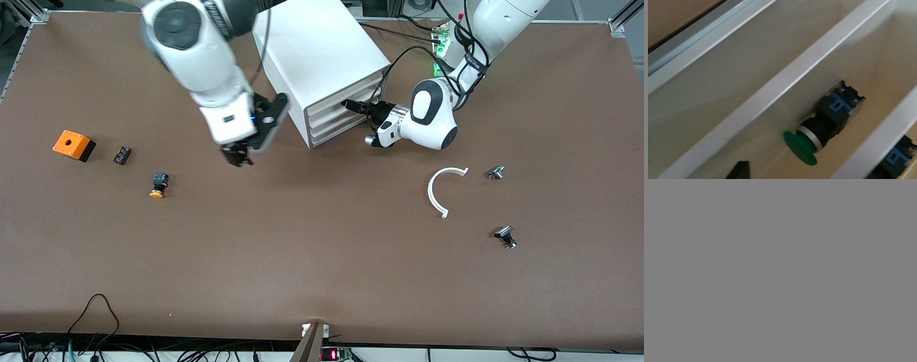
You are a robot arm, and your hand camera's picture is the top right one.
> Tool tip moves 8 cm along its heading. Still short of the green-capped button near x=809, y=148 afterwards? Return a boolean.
false
